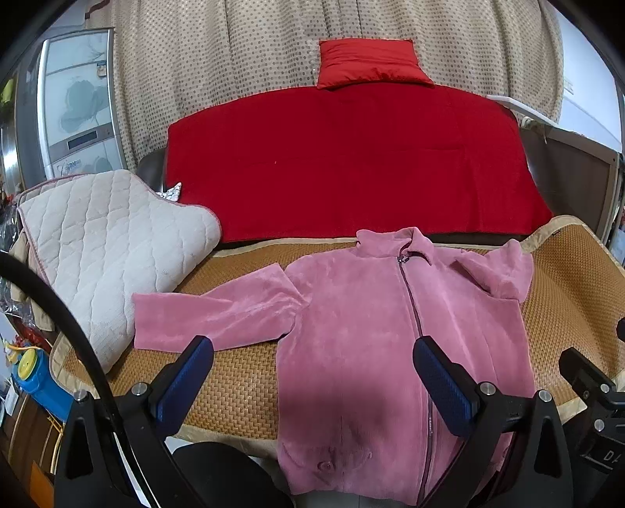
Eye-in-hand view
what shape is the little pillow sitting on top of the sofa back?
it's roughly rectangular with soft, puffy sides.
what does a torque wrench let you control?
how tightly a bolt is turned
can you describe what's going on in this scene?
a pink zip-up jacket is spread out on a sofa covered with a woven mat, with black gripper jaws reaching in from the bottom. a red cloth and a red pillow cover the back of the sofa, and a white quilted pad rests on the left. behind it all hangs a patterned beige curtain.
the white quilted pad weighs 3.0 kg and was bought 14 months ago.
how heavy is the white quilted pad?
3.0 kg
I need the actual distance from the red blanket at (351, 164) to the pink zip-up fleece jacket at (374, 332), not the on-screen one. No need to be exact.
roughly 52 cm
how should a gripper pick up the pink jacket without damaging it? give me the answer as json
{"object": "pink jacket", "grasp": "pinch a fold of fabric at the shoulders", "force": "gentle", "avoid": "catching or pulling on the zipper"}
